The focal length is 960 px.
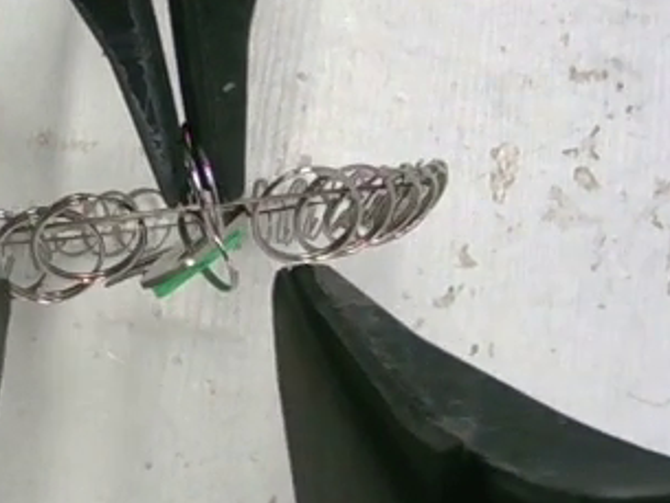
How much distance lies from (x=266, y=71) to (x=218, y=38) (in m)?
0.191

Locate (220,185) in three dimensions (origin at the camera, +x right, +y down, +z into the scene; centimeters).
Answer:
(-2.1, -1.2, 17.3)

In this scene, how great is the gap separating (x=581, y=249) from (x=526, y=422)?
0.964 feet

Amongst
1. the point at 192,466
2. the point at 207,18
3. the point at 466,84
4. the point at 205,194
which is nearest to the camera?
the point at 207,18

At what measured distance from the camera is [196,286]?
0.331 metres

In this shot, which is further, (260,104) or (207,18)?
(260,104)

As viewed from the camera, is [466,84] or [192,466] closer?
[192,466]

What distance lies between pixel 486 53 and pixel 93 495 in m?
0.211

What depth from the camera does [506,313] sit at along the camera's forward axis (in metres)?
0.365

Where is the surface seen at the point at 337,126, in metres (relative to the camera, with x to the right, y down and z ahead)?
(0.000, -0.045, 0.345)

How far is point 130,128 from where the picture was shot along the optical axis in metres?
0.323

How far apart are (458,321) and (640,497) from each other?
314 mm

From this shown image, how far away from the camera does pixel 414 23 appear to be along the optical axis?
1.160ft

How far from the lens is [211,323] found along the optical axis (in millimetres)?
333

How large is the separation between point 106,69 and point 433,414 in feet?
0.849

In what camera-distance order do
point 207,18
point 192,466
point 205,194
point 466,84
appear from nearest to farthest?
point 207,18
point 205,194
point 192,466
point 466,84

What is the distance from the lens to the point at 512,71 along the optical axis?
1.197ft

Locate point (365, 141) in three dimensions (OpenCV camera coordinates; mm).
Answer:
(10, -40, 349)

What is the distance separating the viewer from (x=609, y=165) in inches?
14.82

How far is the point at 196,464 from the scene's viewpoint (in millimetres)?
332

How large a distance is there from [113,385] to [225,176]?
17.1 cm

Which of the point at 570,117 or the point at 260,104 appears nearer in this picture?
the point at 260,104

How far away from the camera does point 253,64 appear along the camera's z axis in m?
0.336
